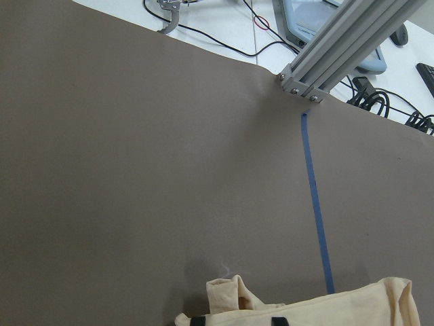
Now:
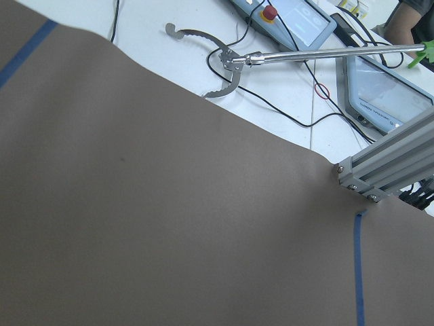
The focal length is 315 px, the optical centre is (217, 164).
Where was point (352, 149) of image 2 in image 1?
hidden
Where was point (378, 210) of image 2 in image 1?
[321, 109]
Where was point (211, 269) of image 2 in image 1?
[177, 168]
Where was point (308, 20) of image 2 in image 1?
out of view
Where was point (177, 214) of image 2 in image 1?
[137, 127]
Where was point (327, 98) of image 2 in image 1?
[268, 28]
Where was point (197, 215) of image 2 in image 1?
[157, 126]
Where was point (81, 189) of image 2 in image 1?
[41, 113]
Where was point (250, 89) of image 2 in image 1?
[191, 26]
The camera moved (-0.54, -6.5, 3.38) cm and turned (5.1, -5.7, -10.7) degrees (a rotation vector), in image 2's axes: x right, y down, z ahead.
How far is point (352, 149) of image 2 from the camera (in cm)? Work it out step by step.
Same point in image 1: hidden, so can't triangulate
Depth ≈ 63.0 cm
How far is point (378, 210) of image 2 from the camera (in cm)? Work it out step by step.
Same point in image 1: (321, 109)
Lens distortion: small
Without the rotation = (321, 109) rotated by (-5.1, 5.7, 10.7) degrees = (362, 160)
Parallax in y = 160 - 210 = -50 px
Pixels from centre = 160 - 164 = -4 px
Depth = (focal length · move down - pixels from centre · move ahead) / parallax = (315 · (-6.5) - (-4) · 3.38) / (-50) = (-2047.5 - (-13.52)) / (-50) = -2033.98 / (-50) = 40.7 cm
